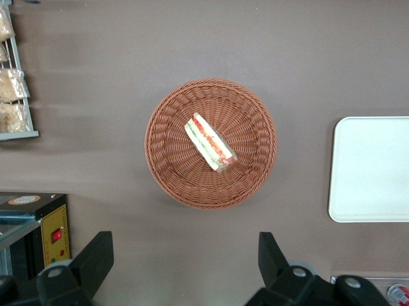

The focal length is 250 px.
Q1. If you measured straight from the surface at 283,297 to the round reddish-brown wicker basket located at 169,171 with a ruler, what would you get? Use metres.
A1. approx. 0.526 m

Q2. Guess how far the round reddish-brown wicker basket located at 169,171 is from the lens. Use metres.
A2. approx. 0.596 m

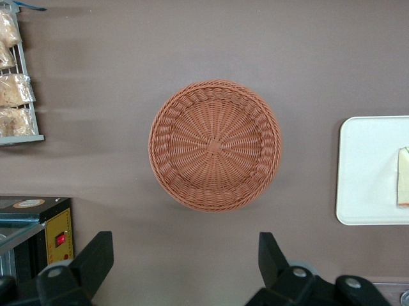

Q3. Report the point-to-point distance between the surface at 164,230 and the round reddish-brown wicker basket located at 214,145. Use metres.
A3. approx. 0.255 m

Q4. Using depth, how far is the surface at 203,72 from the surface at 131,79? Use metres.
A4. approx. 0.173 m

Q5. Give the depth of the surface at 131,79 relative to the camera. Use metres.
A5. approx. 0.585 m

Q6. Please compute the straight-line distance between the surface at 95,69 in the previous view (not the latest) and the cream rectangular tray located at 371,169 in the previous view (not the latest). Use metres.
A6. approx. 0.711 m

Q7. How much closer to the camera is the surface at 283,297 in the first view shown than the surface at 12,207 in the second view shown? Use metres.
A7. 0.460 m

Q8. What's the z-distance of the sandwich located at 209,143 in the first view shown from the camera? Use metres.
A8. approx. 0.504 m

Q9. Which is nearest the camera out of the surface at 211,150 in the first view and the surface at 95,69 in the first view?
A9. the surface at 211,150 in the first view

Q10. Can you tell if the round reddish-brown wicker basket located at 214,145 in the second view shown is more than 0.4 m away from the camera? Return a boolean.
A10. true

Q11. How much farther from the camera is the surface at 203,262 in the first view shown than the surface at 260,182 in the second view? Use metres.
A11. 0.094 m

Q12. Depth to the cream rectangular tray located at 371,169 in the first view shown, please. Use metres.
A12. approx. 0.611 m

